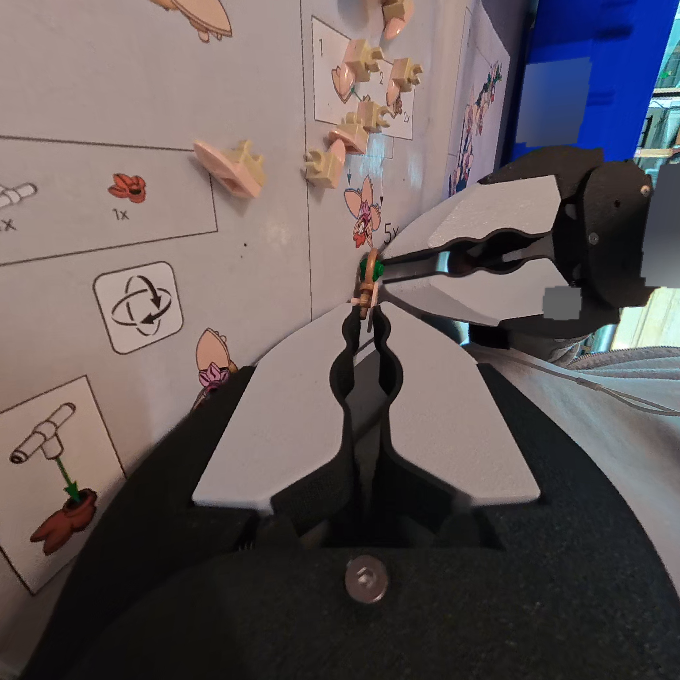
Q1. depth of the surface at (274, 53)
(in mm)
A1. It's roughly 87mm from the lens.

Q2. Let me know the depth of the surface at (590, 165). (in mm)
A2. About 159mm from the camera.

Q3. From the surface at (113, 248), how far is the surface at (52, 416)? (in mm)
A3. Straight line: 31mm.

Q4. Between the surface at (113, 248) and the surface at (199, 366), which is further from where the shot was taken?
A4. The surface at (199, 366) is more distant.

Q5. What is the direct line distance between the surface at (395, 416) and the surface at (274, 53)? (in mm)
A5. I get 92mm.

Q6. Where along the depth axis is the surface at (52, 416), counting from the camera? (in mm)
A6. It's 67mm away.

